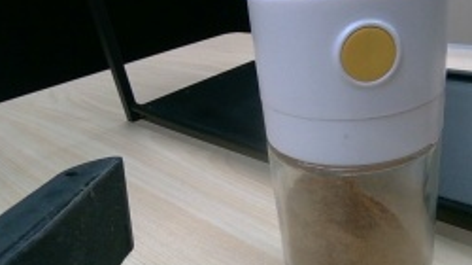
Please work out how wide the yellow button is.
15 mm

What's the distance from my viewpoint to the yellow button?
114 mm

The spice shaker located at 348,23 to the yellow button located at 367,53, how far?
10 mm

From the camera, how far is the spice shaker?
111 mm

